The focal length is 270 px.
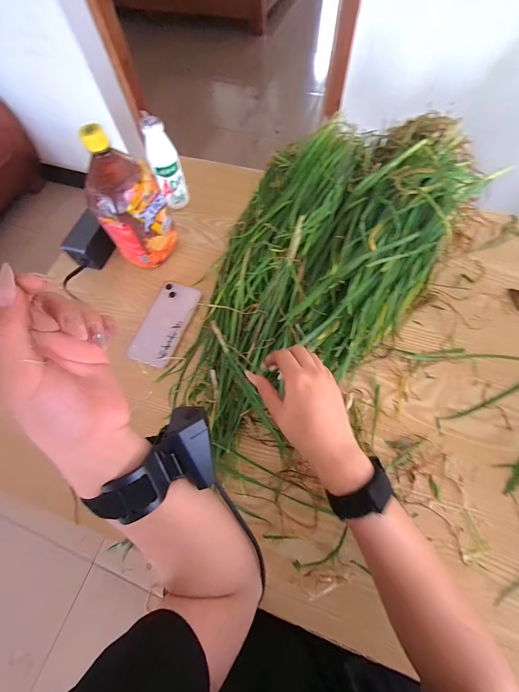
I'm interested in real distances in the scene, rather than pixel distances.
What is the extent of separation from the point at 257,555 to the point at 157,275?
0.468 metres

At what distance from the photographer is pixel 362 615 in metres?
0.290

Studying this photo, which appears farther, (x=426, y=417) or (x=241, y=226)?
(x=241, y=226)

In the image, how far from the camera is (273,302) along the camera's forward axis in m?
0.399

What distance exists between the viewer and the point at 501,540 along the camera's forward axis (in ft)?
1.031

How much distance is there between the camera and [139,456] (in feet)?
0.669

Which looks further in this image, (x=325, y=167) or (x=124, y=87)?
(x=124, y=87)

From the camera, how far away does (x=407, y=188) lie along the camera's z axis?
1.320ft

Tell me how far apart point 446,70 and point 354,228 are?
2.548 feet

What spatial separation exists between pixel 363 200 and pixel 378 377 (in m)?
0.275

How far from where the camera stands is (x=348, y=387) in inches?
15.35

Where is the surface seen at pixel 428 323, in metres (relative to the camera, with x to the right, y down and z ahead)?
(0.266, -0.035, 0.426)

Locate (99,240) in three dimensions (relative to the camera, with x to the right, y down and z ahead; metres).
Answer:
(-0.282, -0.185, 0.474)

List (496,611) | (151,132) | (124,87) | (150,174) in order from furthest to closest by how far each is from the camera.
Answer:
(124,87)
(151,132)
(150,174)
(496,611)

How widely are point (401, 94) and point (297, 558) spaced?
117.3 centimetres

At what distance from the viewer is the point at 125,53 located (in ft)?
3.535

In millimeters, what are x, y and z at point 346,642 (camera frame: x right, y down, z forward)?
(91, 312, 284)

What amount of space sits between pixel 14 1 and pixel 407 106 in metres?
1.540

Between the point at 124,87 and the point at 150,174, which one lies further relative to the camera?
the point at 124,87

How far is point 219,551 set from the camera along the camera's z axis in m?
0.246

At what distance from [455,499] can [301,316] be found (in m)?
0.299

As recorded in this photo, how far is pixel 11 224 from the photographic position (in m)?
1.487

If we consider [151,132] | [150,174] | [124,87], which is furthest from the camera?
[124,87]
